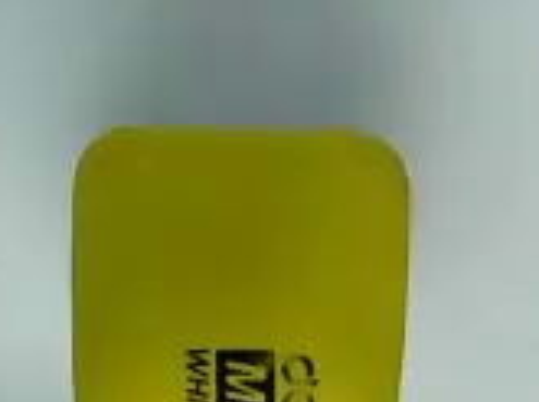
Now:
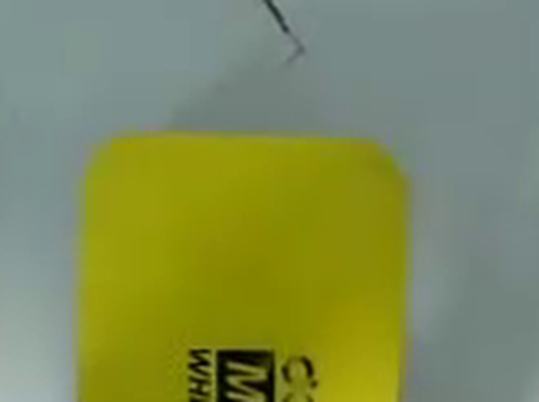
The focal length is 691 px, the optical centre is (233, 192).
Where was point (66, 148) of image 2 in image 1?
out of view
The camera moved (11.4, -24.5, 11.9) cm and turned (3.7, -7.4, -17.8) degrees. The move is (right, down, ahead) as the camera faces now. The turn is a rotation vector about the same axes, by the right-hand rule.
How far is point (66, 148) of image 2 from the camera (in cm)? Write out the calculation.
Same point in image 1: out of view, so can't triangulate
Depth ≈ 13.1 cm
